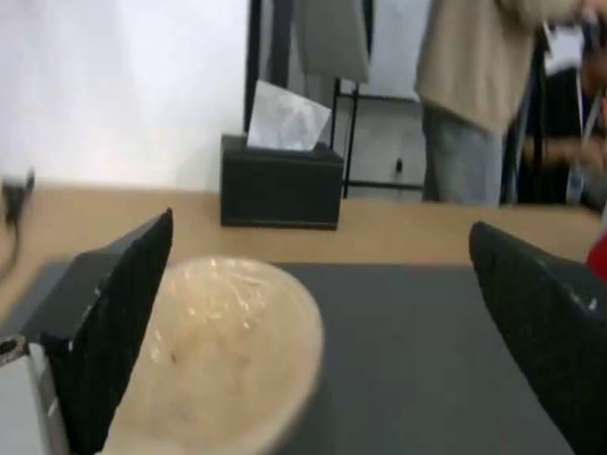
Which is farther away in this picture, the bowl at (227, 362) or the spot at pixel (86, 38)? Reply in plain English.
The spot at pixel (86, 38).
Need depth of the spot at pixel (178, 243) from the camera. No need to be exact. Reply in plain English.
556 millimetres or so.
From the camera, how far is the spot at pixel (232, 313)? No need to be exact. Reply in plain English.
Roughly 334 millimetres.
